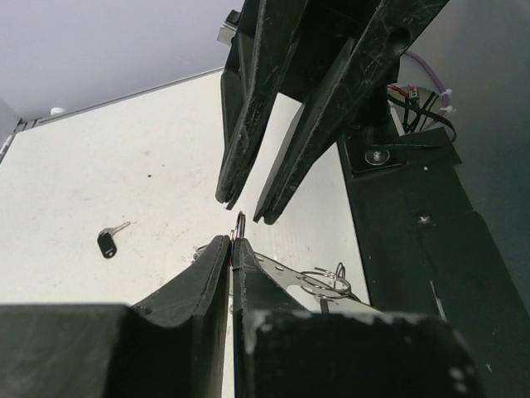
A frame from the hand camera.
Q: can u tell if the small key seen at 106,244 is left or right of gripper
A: Should be left.
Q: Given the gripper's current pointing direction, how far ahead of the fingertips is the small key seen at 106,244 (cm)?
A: 20.8 cm forward.
